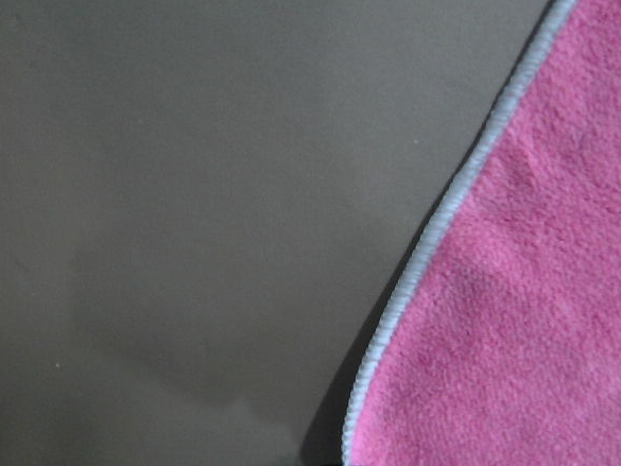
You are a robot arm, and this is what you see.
Estimate the camera's range to the point at (187, 295). I need it in cm. Return JSON.

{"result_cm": 17.0}

Roughly how far is the point at (470, 117) from the point at (187, 295) in the actual scene? I need it in cm. Return JSON.

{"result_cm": 11.2}

does the camera sit more than 40 centimetres from the point at (263, 295)
Return JSON.

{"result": false}

What's the depth to the point at (605, 155)? I need it in cm. Return JSON.

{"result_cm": 15.6}

Please give distance of the point at (507, 175) from the point at (263, 295). I need it in cm. Return JSON.

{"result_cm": 8.9}

